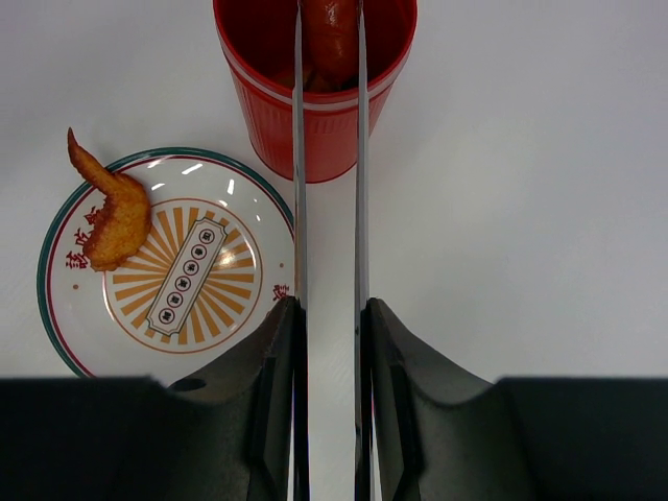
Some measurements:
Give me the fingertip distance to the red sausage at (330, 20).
approx. 13.7 cm
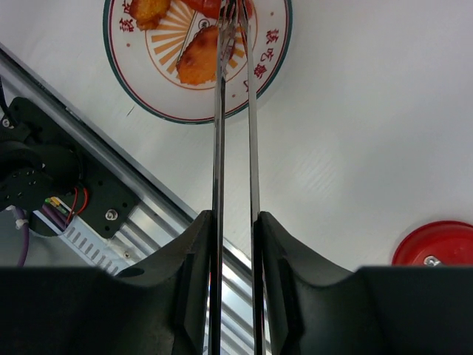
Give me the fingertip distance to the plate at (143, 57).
approx. 25.2 cm
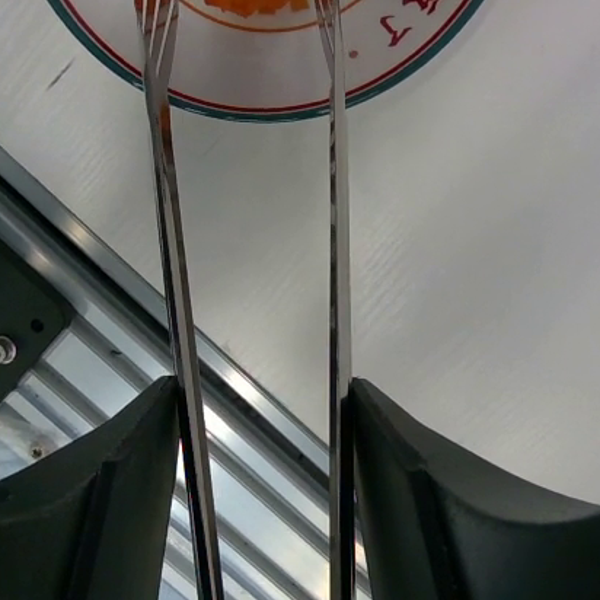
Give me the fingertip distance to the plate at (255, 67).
approx. 14.8 cm
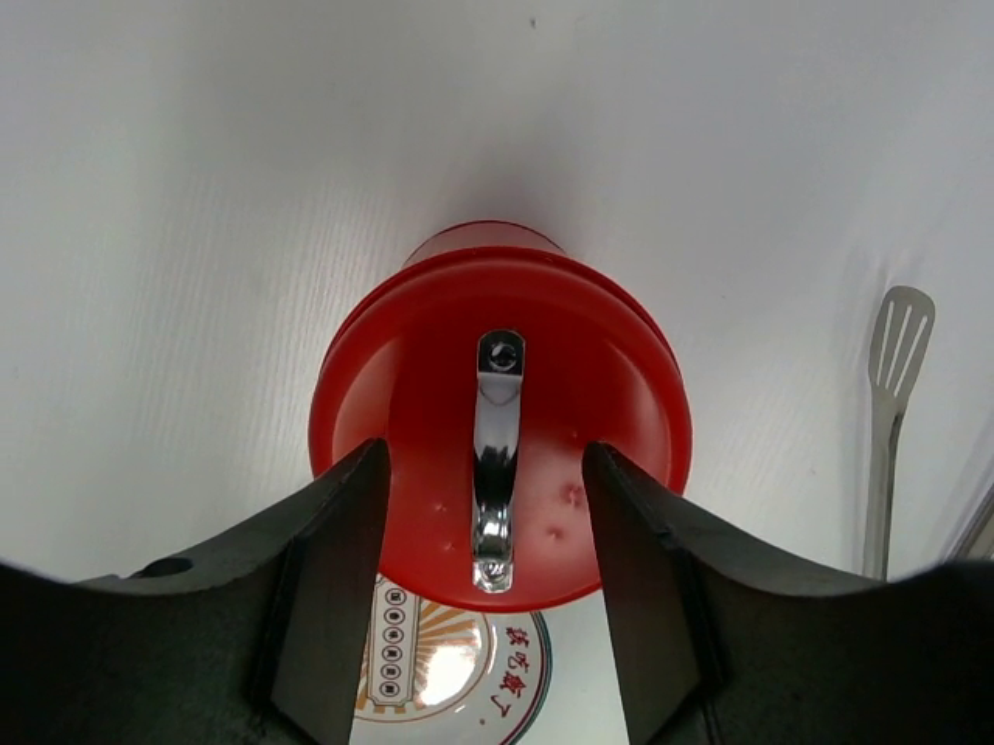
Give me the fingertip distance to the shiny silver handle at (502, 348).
approx. 2.7 cm
